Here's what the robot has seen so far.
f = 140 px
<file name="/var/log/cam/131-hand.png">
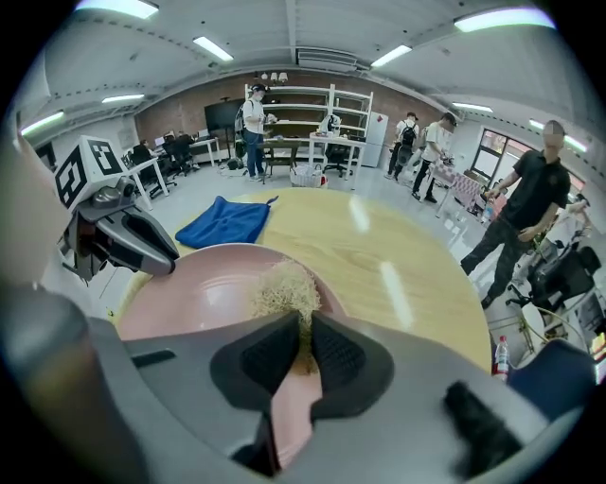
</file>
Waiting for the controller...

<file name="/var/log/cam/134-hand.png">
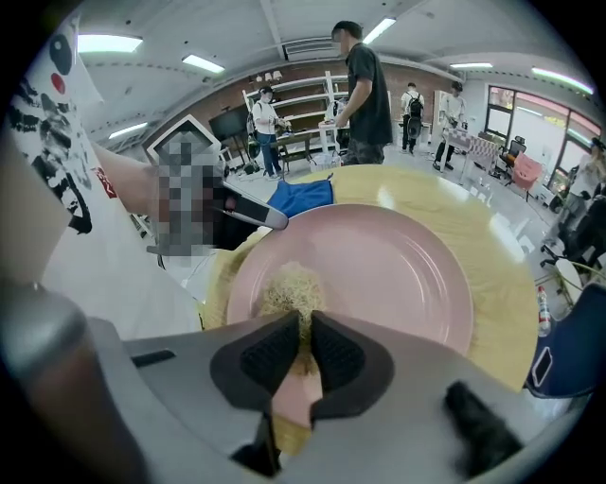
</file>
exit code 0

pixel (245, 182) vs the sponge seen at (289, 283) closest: the sponge seen at (289, 283)
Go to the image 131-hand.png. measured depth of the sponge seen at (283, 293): 0.4 feet
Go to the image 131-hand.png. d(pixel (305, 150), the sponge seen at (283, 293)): 14.0 feet
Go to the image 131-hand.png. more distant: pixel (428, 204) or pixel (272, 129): pixel (272, 129)
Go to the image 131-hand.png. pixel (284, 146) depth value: 6.3 feet
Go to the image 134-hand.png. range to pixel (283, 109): 9.6 feet
